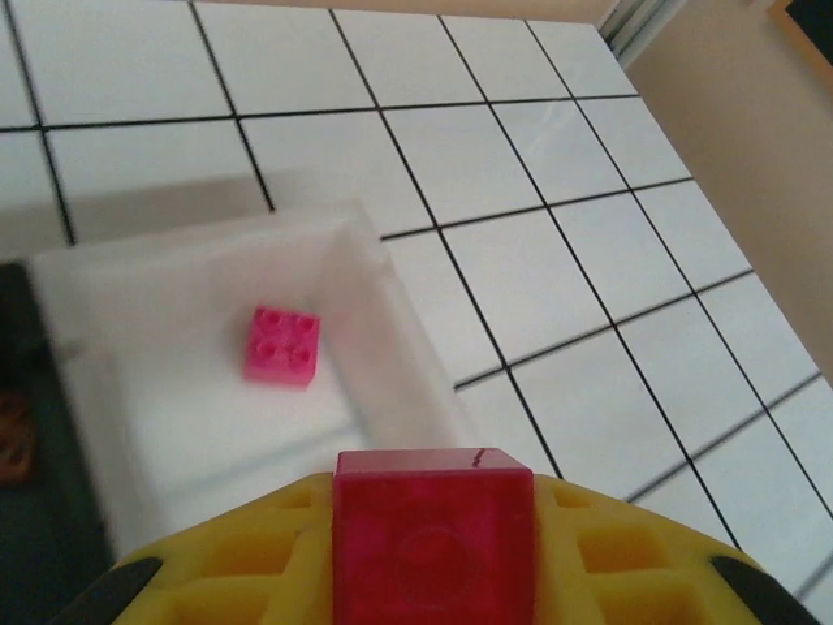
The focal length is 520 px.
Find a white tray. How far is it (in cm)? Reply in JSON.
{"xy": [186, 442], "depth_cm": 22.5}
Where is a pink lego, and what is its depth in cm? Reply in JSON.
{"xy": [281, 350], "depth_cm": 23.9}
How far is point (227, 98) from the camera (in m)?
0.32
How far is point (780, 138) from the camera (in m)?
0.47
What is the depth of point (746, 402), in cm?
37.7
